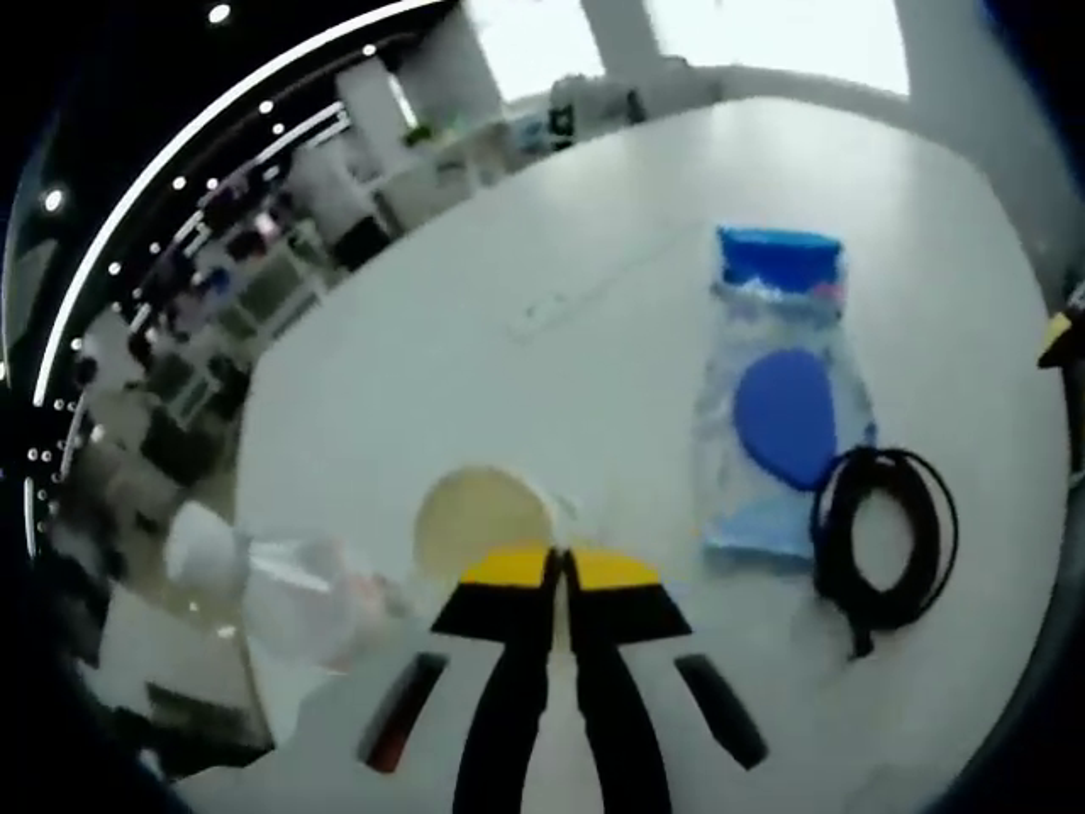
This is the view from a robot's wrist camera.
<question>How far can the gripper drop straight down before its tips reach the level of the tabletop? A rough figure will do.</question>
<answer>About 3 inches</answer>
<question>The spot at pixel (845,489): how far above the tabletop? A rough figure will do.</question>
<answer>About 1 inch</answer>
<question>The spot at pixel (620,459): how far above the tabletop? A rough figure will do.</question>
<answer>About 0 inches</answer>
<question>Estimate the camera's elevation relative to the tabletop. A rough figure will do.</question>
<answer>About 8 inches</answer>
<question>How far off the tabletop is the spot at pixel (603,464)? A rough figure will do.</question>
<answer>About 0 inches</answer>
